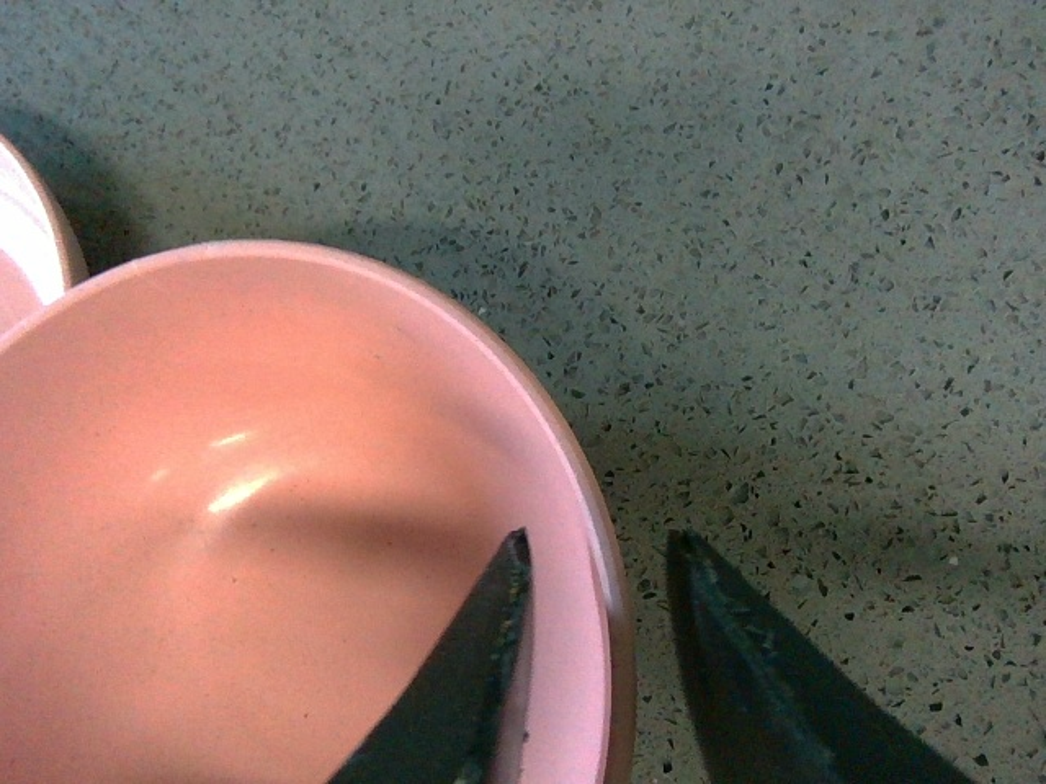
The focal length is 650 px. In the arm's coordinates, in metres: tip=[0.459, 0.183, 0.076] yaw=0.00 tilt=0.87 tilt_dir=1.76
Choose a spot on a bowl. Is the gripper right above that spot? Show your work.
Bowl: at (273, 453)
Going straight down, the gripper lands at: (574, 545)
Error right in the image ~ -0.071 m
Error up in the image ~ 0.024 m
Image right, in the arm's axes = (cos(yaw), sin(yaw)) = (cos(0.00), sin(0.00)) = (1.000, 0.000)
Image up, in the arm's axes = (-sin(yaw), cos(yaw)) = (0.000, 1.000)
Move = error right * image right + error up * image up = -0.071 * (1.000, 0.000) + 0.024 * (0.000, 1.000) = (-0.071, 0.024) m
Goal = tip + move = (0.459, 0.183) + (-0.071, 0.024) = (0.388, 0.207) m
Distance to move = sqrt((-0.071)**2 + 0.024**2) = 0.075 m
Lined up (within 0.02 m)? 0.075 >= 0.02, so no
